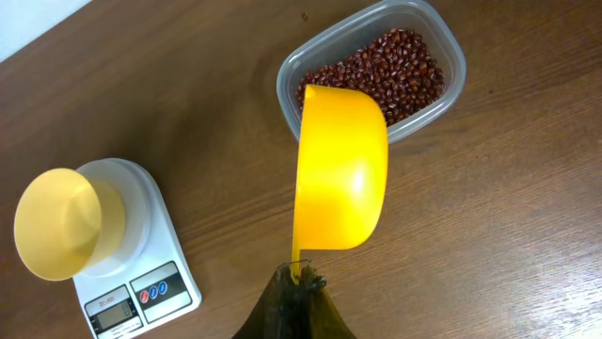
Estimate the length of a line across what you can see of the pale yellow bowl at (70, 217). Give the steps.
Physical size ≈ 12.1 cm
Edges: (18, 208), (117, 248)
Size in the image = √((117 - 18)² + (248 - 208)²) = 107 px
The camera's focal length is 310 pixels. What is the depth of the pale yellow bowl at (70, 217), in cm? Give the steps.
Depth = focal length × physical size / size in the image = 310 × 12.1 / 107 = 35.1 cm
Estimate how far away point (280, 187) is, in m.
0.360
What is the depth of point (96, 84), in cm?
44.9
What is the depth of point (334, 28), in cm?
28.7
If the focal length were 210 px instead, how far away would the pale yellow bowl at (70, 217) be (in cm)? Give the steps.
Depth = focal length × physical size / size in the image = 210 × 12.1 / 107 = 23.7 cm
